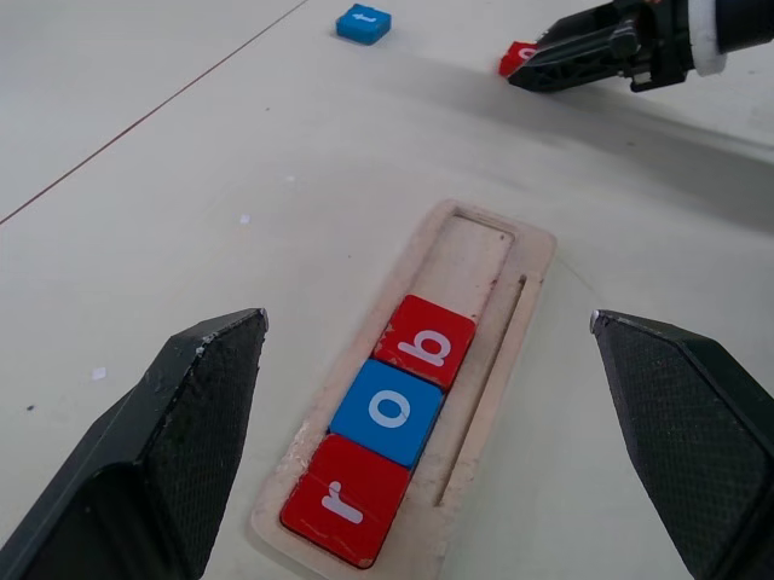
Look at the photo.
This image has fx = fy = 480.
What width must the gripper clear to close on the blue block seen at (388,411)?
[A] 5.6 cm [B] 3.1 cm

[B]

